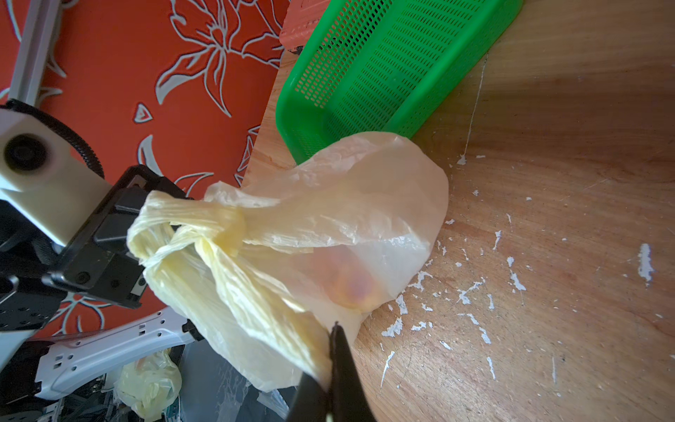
> Can you tell how far the surface at (420,398) is from the camera (centimetres)?
29.0 centimetres
> Report the point-to-point distance between the surface at (610,167) and the surface at (605,82). Use centimetres.
8.2 centimetres
> I'm trying to figure out if the surface at (475,398) or the surface at (223,68) is closer to the camera. Which?
the surface at (475,398)
